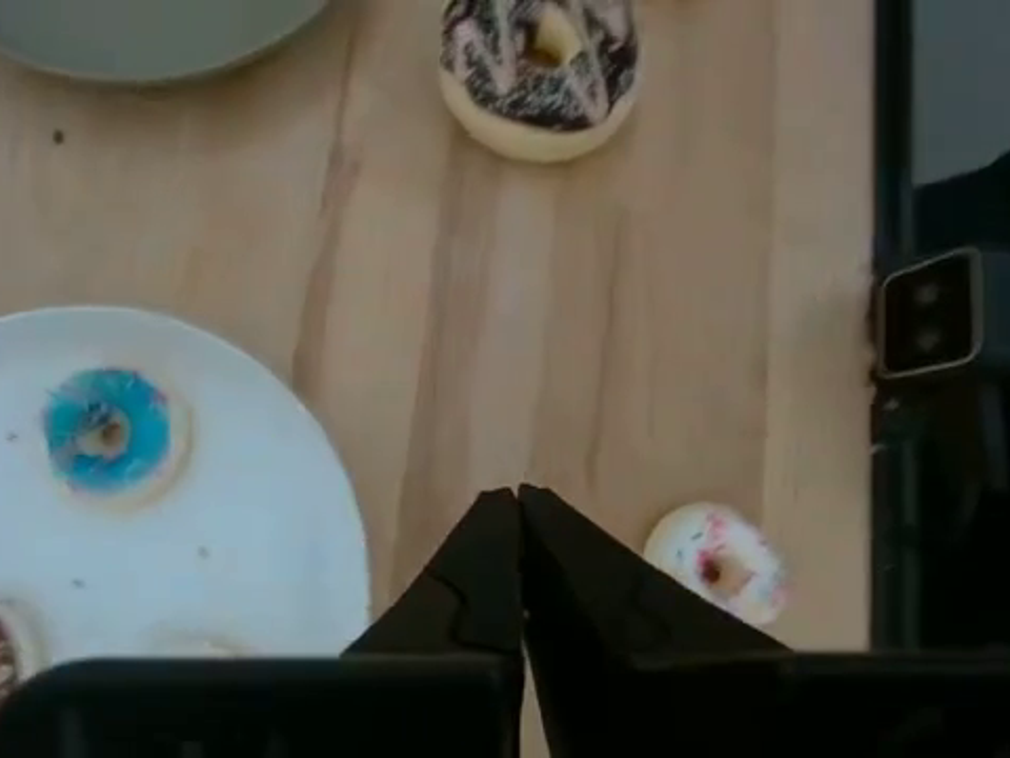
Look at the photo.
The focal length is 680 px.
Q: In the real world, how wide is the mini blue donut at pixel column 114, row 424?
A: 0.047 m.
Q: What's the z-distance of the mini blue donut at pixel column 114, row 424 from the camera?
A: 0.239 m.
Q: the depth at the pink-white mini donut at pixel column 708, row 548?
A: 0.249 m.
